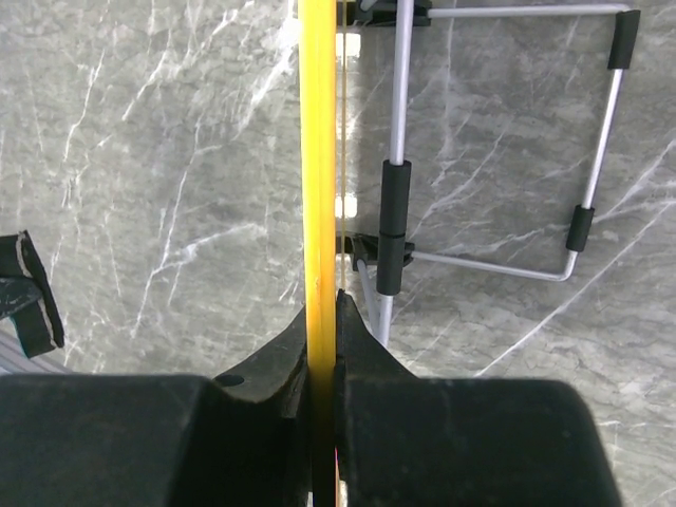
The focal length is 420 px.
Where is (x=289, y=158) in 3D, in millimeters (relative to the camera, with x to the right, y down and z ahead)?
(-43, -70, 314)

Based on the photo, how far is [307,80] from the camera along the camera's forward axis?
7.2cm

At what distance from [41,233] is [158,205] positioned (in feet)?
0.671

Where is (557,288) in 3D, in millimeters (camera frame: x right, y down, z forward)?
(137, 24, 268)

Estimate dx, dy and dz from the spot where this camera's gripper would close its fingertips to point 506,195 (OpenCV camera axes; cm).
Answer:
(10.6, -5.3, 11.1)

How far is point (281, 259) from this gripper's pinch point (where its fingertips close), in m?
0.207

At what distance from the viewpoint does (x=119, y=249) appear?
0.432 metres

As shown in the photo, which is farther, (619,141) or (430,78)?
(430,78)

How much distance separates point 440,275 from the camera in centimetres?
29.7

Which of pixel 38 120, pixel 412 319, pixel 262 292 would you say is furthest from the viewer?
pixel 38 120

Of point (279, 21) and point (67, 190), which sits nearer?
point (279, 21)

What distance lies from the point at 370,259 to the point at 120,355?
0.370 m

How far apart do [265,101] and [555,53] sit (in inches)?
7.56

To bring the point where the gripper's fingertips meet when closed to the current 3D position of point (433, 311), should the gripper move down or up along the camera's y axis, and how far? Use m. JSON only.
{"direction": "down", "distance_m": 0.026}

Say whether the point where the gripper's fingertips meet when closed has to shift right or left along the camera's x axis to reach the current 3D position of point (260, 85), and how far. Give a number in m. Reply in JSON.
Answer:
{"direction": "left", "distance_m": 0.058}

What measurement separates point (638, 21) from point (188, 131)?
1.016ft

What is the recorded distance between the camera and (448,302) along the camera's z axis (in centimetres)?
30.2

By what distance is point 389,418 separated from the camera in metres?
0.032

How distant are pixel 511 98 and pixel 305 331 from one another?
0.678 feet

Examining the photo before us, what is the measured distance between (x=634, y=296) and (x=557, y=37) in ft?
0.520

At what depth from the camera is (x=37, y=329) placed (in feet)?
0.781

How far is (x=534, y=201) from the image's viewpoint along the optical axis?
0.255 m

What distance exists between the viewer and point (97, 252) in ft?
1.473

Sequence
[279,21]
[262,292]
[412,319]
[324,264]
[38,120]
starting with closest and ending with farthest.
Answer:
[324,264] → [279,21] → [412,319] → [262,292] → [38,120]

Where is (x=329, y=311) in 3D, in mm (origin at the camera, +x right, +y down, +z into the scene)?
(-4, 13, 89)

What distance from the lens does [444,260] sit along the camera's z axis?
0.951 ft

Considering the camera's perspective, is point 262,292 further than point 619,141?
Yes
